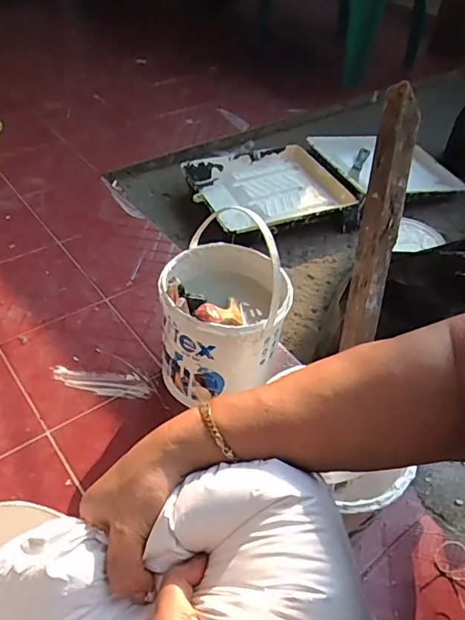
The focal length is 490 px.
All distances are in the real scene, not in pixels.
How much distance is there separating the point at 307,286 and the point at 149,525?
75.5 cm

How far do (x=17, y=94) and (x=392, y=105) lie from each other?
4.364ft

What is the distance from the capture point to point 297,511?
0.313 meters

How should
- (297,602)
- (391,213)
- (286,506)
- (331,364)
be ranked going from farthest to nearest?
1. (391,213)
2. (331,364)
3. (286,506)
4. (297,602)

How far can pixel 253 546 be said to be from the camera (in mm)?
306

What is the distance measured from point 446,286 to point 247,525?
463 millimetres

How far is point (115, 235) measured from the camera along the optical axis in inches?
39.58

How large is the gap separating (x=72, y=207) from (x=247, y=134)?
1.859ft

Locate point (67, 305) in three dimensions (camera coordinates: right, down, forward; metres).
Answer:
(-0.292, -0.007, 0.865)

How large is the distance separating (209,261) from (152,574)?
1.551 ft

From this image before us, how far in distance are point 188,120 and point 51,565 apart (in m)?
1.261

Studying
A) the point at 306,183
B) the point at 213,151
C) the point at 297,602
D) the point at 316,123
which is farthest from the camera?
the point at 316,123

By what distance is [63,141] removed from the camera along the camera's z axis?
1270mm

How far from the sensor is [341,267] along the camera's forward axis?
3.493ft

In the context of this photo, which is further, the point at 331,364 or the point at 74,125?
the point at 74,125

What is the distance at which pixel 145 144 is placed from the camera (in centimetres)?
129.3

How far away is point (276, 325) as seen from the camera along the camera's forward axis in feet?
2.164

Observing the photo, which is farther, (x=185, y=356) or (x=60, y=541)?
(x=185, y=356)

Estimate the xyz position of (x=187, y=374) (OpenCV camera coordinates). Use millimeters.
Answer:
(-64, 91, 697)

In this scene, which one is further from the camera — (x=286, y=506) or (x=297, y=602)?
(x=286, y=506)

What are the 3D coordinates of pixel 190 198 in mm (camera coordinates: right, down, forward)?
(-96, -251, 1122)

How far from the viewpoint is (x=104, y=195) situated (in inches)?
43.33

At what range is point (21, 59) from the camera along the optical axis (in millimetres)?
1639
